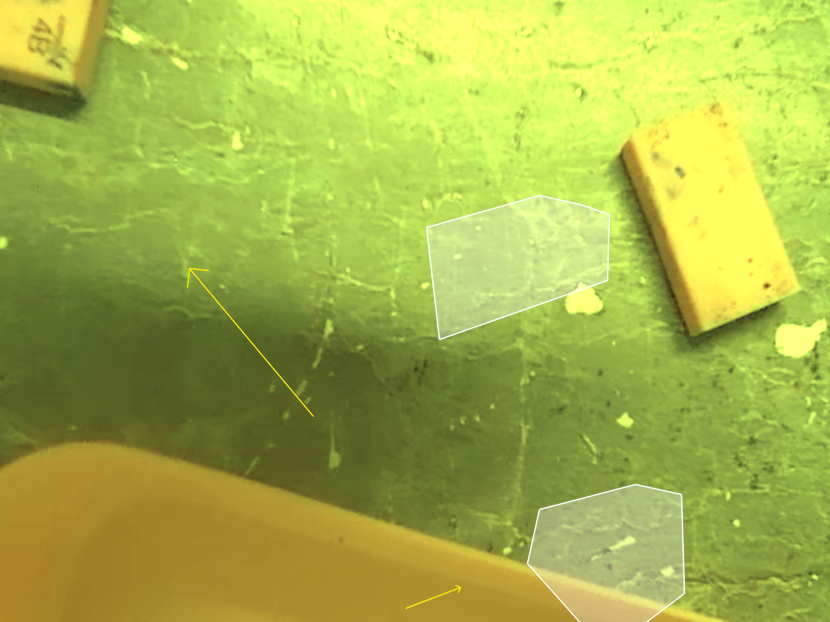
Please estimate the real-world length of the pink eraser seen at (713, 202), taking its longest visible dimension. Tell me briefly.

Around 0.044 metres long.

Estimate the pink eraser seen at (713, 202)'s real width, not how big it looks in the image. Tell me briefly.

roughly 0.027 metres

